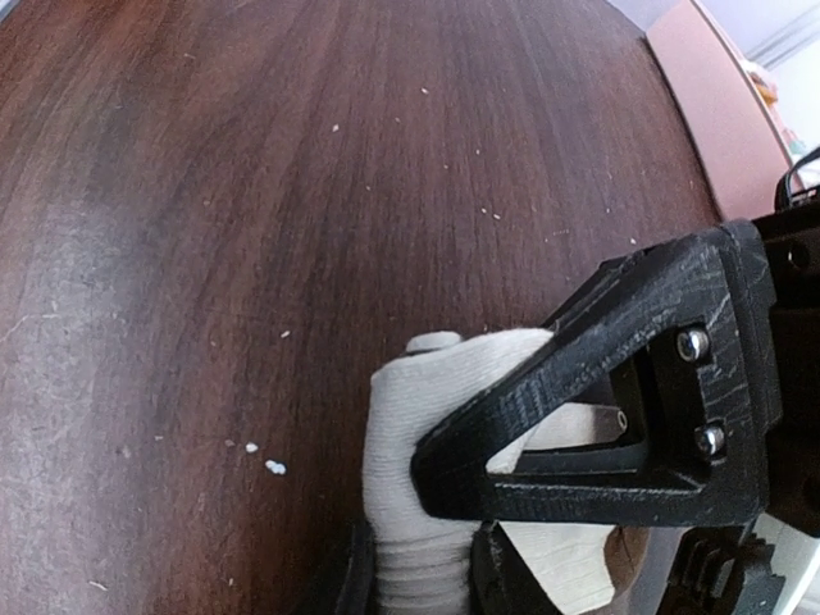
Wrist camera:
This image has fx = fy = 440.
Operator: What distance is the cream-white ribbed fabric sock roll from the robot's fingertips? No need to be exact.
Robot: Roughly 1cm.
